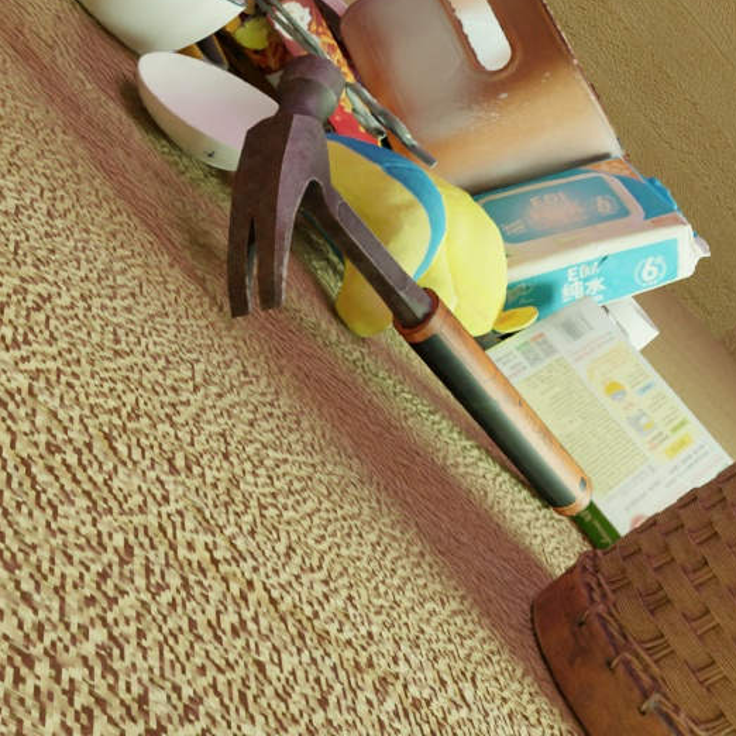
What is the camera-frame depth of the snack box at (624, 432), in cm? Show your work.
Edges: (548, 315), (669, 506)
Actual span across the line of sight ≈ 14.7 cm
Span in the image = √((669 − 548)² + (506 − 315)²) = 226 px
Focal length ≈ 1290 px
Depth = focal length × actual span ÷ span in the image = 1290 × 14.7 ÷ 226 = 83.9 cm
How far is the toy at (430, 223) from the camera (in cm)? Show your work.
Edges: (335, 309), (533, 309)
Actual span across the line of sight ≈ 12.4 cm
Span in the image = 533 − 335 = 198 px
Depth = focal length × actual span ÷ span in the image = 1290 × 12.4 ÷ 198 = 80.8 cm
